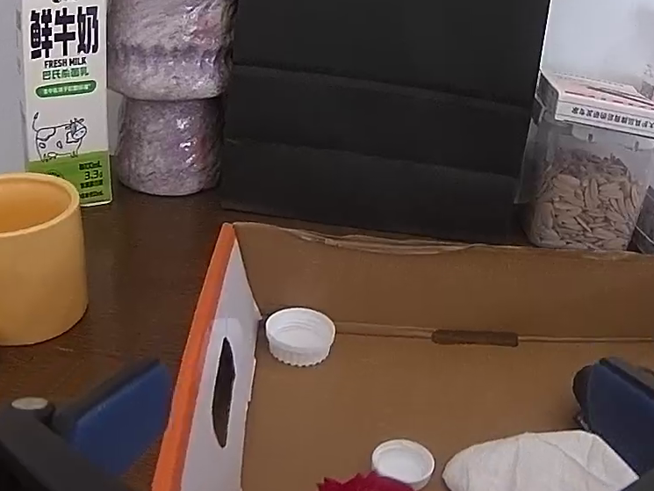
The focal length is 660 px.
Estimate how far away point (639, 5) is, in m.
0.599
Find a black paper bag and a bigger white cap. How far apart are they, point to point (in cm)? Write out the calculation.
Black paper bag: at (394, 38), depth ≈ 51.7 cm
Bigger white cap: at (299, 336), depth ≈ 37.8 cm
Gap in the image plane ≈ 21.8 cm
Depth gap = 51.7 - 37.8 = 13.9 cm
Straight-line distance = sqrt(gap in the image plane^2 + depth gap^2) = sqrt(21.8^2 + 13.9^2) = 25.9 cm
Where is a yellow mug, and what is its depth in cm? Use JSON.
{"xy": [12, 270], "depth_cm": 32.4}
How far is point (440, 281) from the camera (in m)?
0.403
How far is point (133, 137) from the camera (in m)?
0.558
